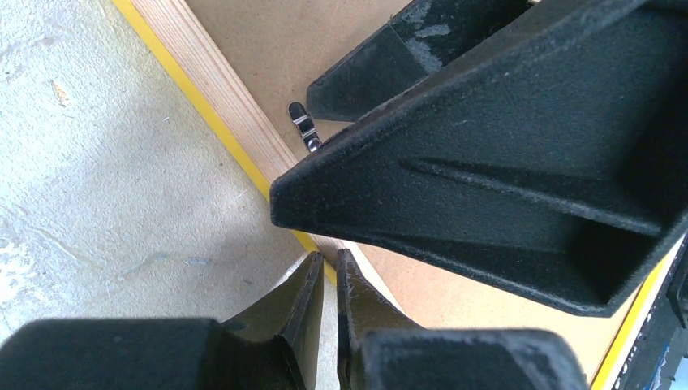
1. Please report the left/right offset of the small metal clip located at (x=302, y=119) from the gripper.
Roughly 1.3 cm to the left.
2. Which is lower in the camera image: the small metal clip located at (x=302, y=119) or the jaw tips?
In the camera image, the jaw tips appear lower than the small metal clip located at (x=302, y=119).
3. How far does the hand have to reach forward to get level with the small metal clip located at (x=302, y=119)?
About 4.5 cm along the axis.
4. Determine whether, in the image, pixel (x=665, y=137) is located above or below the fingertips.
Pixel (x=665, y=137) appears above the fingertips in the image.
